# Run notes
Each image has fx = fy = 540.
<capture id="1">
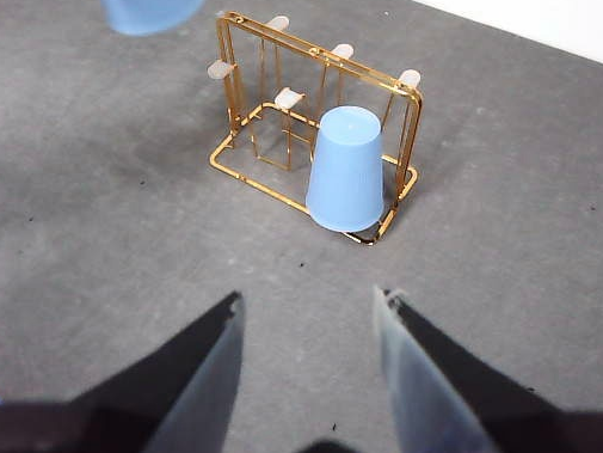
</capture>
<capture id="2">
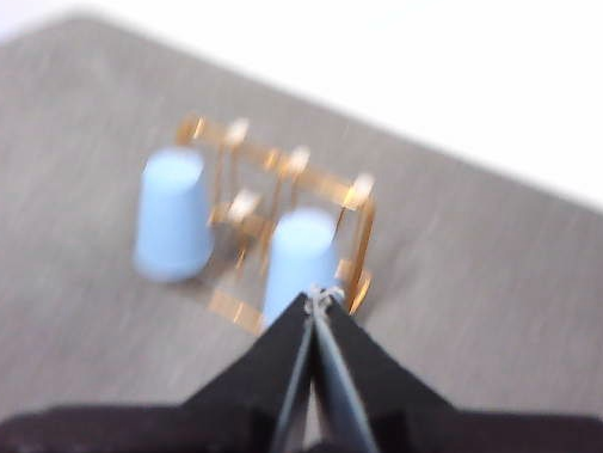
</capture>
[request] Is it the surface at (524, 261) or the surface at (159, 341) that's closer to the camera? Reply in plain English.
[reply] The surface at (159, 341) is in front.
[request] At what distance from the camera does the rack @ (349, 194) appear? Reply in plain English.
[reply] Somewhere near 51.0 cm.
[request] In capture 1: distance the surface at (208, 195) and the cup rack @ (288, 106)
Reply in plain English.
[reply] It's about 16.2 cm.
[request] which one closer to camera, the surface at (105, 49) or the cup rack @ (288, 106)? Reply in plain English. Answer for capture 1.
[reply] The cup rack @ (288, 106).
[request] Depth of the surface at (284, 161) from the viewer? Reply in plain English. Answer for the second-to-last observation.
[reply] 64.8 cm or so.
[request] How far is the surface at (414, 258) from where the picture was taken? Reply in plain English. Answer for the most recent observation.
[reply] The surface at (414, 258) sits about 68.7 cm away.
